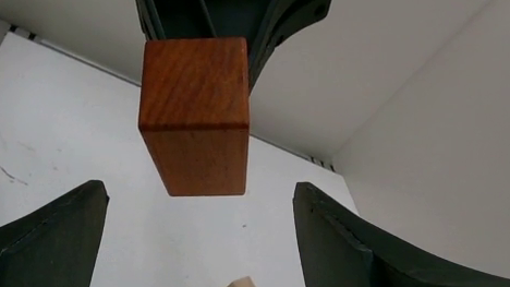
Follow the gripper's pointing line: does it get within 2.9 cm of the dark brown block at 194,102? no
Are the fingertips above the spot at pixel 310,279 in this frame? yes
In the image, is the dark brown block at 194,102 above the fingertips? yes
